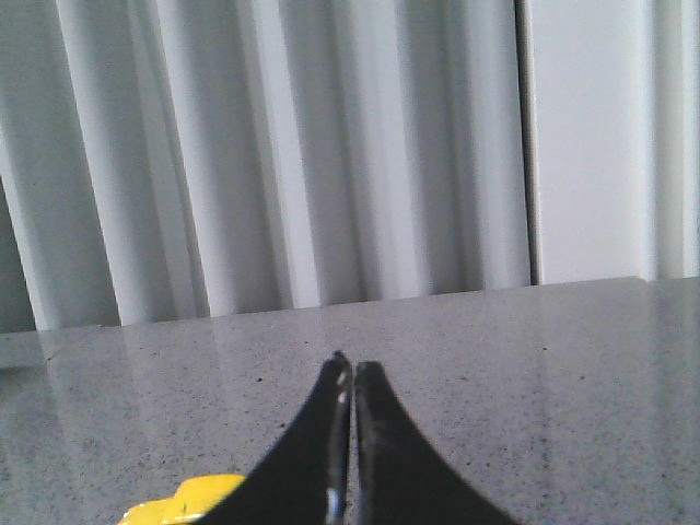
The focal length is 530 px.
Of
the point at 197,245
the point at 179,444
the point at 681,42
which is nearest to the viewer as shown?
the point at 179,444

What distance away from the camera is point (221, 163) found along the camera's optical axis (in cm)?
67.3

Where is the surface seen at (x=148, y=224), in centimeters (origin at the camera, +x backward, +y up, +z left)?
(-70.5, 3.4, 27.0)

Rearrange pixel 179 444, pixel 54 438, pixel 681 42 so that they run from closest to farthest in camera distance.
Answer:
pixel 179 444
pixel 54 438
pixel 681 42

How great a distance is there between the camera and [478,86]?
64.1 centimetres

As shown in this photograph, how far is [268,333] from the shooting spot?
1.970 feet

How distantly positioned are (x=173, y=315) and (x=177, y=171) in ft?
0.652

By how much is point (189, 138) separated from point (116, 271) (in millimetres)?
205

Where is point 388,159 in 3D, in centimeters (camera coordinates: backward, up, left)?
(-66.3, 11.4, -4.3)

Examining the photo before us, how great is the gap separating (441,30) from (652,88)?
0.805ft

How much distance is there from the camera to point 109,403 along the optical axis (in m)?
0.470

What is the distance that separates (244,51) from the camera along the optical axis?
658mm

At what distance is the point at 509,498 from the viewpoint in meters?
0.289

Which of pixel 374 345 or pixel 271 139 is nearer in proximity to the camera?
pixel 374 345

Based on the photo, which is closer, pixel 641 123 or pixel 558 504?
pixel 558 504

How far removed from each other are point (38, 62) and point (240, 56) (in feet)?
0.823

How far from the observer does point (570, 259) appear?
660mm

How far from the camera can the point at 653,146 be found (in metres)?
0.608

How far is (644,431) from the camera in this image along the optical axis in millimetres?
334

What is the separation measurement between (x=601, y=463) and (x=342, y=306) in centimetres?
39.1

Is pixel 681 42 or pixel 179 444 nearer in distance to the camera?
pixel 179 444

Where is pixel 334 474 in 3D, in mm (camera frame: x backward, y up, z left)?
(-73, -30, 3)

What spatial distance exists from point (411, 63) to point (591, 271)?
1.089 feet
